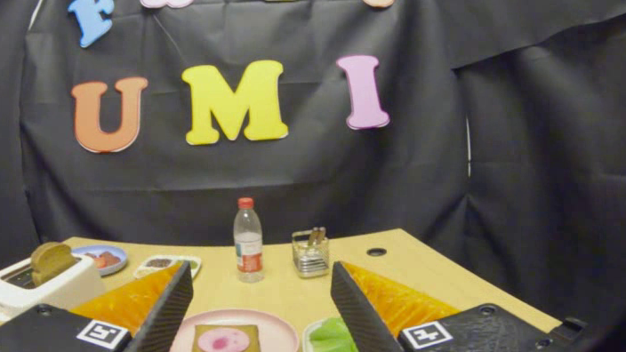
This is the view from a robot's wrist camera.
Please report the distance between the lens and the brown bread slice seen at (51, 260). Report lengths in cm.
25.9
What is the Euclidean distance between the blue plate seen at (121, 264) and the brown bread slice seen at (51, 260) in cm?
36.6
Report the depth value at the blue plate seen at (121, 264). Report lengths in cm.
58.4
Tell me: the surface at (101, 80) or the surface at (459, 80), which is nearer the camera?
surface at (101, 80)
How far back from the lens is the surface at (126, 233) in cm?
86.2
I want to know how far the surface at (354, 166) is from the camera. Report lengths in cm.
102.7
The surface at (459, 80) and the surface at (101, 80): distance in cm?
139.8
Please give distance of the surface at (126, 233) from the surface at (259, 70). Report lengths in cm.
83.5
